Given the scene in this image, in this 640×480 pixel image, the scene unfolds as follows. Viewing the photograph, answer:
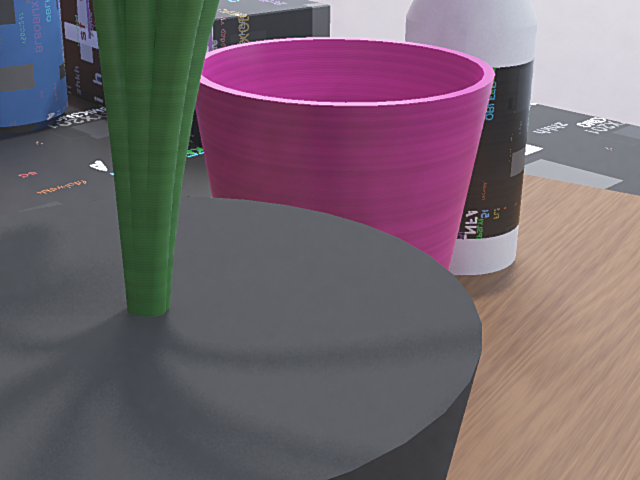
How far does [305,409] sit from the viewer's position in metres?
0.129

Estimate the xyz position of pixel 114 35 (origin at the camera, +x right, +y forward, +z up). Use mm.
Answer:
(-28, 138, 28)

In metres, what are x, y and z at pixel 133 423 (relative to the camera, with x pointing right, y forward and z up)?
(-0.023, 0.126, -0.023)

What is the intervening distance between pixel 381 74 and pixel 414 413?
233mm

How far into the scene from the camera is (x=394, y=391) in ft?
0.439

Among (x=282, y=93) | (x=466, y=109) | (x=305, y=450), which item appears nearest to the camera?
(x=305, y=450)

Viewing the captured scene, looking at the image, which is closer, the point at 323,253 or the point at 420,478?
the point at 420,478

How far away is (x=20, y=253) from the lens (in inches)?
6.87

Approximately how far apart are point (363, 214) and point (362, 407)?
0.156 m

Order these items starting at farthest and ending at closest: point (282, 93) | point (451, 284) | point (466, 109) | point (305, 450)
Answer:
point (282, 93)
point (466, 109)
point (451, 284)
point (305, 450)

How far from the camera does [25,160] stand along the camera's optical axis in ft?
1.720

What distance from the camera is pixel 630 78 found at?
2.753 metres

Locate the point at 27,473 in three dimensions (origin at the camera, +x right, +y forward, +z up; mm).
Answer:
(-33, 116, -26)

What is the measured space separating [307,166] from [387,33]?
274.4 centimetres

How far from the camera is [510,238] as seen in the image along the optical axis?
15.67 inches

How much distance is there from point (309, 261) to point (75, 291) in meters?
0.039

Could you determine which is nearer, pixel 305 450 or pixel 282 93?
pixel 305 450

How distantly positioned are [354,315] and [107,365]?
0.038m

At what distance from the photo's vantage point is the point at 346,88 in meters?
0.352

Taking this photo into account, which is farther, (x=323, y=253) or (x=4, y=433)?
(x=323, y=253)

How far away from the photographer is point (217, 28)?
532mm

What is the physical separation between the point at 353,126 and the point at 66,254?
0.370 ft

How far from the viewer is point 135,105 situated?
0.140 m
